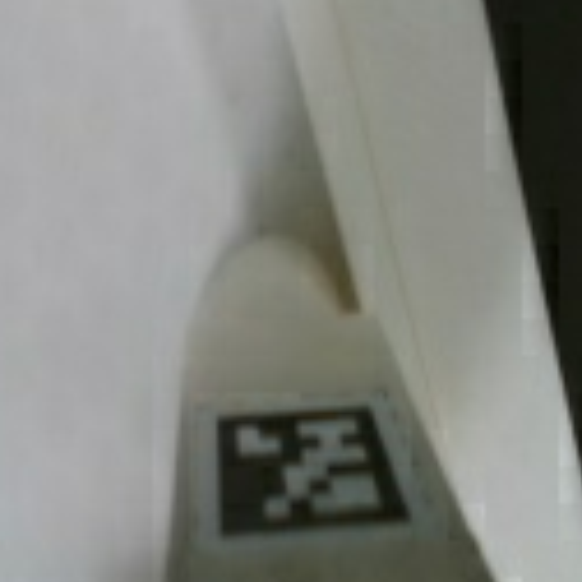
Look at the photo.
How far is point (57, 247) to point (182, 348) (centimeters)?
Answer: about 2.6 centimetres
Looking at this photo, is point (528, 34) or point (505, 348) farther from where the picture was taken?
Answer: point (528, 34)
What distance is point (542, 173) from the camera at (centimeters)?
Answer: about 14.7 centimetres
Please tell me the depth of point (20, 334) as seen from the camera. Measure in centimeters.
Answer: about 13.9 centimetres
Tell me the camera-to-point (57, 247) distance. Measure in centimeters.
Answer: about 13.7 centimetres
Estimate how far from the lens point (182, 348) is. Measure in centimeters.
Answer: about 14.2 centimetres
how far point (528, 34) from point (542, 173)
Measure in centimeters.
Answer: about 1.6 centimetres
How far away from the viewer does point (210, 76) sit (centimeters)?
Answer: about 13.5 centimetres
